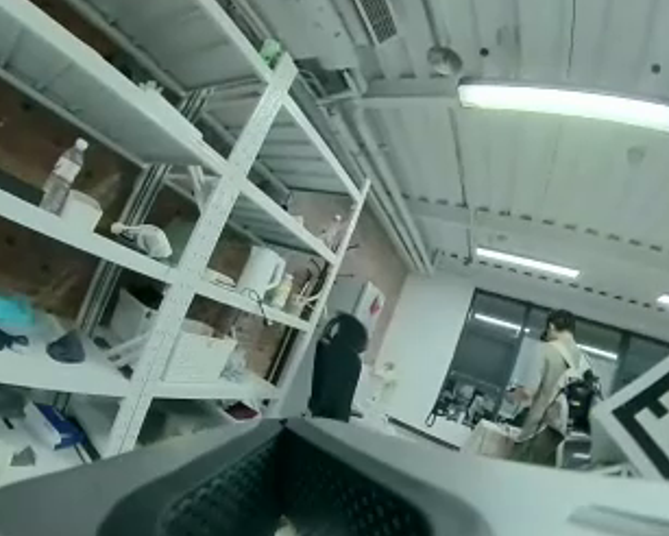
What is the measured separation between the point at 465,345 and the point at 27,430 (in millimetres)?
5270

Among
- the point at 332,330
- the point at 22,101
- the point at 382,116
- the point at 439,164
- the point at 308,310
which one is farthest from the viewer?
the point at 439,164

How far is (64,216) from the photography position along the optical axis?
26.68 inches

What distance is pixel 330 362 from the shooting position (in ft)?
5.009

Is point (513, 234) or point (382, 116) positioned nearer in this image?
point (382, 116)

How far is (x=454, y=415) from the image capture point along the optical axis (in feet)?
15.495

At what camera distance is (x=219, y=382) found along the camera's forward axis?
1.409 metres

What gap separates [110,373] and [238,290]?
2.162 feet

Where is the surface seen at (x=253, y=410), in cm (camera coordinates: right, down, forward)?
(-39.1, 73.3, 156.9)

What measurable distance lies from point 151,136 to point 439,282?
197.30 inches

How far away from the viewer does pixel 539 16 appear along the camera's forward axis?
4.568 feet

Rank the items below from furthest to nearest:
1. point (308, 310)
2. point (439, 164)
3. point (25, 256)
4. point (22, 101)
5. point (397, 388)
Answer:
point (397, 388) → point (439, 164) → point (308, 310) → point (25, 256) → point (22, 101)

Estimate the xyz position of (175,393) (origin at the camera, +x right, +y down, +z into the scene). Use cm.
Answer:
(-58.5, 48.5, 110.8)

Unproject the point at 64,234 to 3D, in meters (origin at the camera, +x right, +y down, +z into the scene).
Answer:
(-0.673, -0.081, 0.653)

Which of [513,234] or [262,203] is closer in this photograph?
[262,203]

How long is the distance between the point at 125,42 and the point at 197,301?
1.458 metres

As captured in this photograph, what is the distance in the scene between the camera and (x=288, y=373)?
1.845 metres

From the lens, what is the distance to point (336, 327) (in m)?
1.606

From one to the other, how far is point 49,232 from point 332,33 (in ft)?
5.688

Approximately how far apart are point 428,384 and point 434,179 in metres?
3.051

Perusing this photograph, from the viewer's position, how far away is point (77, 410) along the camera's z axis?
117.1 cm

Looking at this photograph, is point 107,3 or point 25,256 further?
point 25,256

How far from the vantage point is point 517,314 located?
16.504ft
